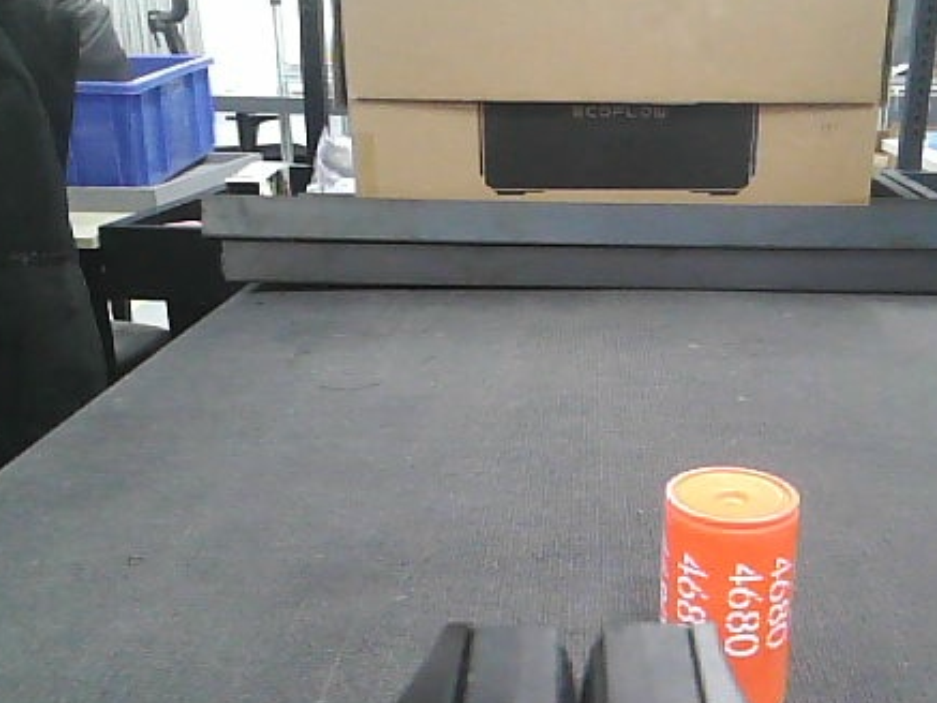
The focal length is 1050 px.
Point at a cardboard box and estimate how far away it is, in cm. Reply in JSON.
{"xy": [612, 71], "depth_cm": 87.7}
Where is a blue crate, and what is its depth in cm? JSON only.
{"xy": [138, 116], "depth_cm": 141.5}
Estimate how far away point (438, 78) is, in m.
0.873
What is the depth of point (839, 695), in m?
0.383
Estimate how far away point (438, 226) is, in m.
0.895
